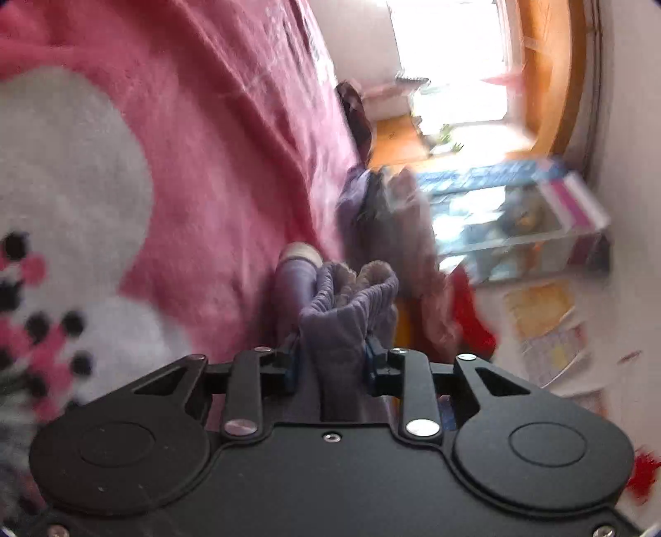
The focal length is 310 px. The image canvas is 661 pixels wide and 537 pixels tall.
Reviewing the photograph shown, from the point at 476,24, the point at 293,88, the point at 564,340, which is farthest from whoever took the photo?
the point at 476,24

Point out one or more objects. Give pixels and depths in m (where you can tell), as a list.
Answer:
- blanket (215, 136): 0.156 m
- garment (343, 312)

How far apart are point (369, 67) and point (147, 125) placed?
3.223 meters

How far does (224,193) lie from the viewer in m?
0.163

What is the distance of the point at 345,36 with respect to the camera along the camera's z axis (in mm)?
2376

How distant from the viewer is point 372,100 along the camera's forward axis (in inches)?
113.78

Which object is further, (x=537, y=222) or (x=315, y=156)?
(x=537, y=222)

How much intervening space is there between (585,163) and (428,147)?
152.7cm

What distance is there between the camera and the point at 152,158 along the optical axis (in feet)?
0.355

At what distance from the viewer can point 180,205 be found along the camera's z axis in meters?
0.127

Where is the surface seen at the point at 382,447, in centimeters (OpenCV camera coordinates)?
(1.0, 3.7, 5.5)

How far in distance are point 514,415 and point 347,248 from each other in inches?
16.56

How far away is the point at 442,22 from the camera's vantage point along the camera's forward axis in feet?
7.166

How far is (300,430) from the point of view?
0.061 m

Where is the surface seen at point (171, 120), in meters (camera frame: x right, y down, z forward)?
(-0.076, -0.069, 0.119)

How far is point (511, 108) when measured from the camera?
9.052 ft

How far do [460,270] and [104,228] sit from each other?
1.724 feet

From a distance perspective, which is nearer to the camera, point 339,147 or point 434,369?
point 434,369
